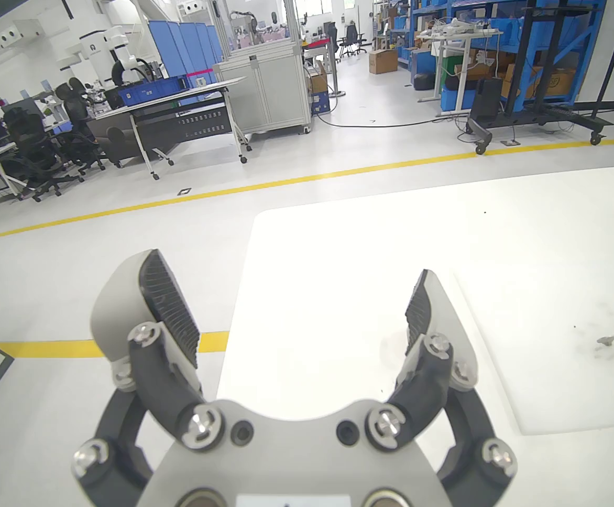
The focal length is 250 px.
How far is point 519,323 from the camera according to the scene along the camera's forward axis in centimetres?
27.8

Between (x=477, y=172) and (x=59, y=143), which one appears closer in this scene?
(x=477, y=172)

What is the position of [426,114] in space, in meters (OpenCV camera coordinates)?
(1.333, -1.559, 2.808)

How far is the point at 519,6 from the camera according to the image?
2.316m

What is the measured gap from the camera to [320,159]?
2416mm

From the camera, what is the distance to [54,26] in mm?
4351

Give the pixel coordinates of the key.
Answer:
(606, 340)

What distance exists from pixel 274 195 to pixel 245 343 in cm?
183.5

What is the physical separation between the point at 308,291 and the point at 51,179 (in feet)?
15.094

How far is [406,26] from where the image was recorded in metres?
4.369

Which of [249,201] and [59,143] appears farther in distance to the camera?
[59,143]

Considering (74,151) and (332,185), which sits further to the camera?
(74,151)

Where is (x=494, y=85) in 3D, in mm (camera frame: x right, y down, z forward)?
(1511, -1357, 1964)

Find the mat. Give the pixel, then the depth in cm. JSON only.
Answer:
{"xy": [551, 391], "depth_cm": 22.6}

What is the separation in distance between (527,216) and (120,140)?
13.204ft

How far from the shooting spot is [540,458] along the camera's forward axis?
0.192 metres

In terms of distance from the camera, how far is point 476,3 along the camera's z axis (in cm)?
248.1

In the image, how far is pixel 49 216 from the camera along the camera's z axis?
8.523ft

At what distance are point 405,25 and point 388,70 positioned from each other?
77.9 centimetres
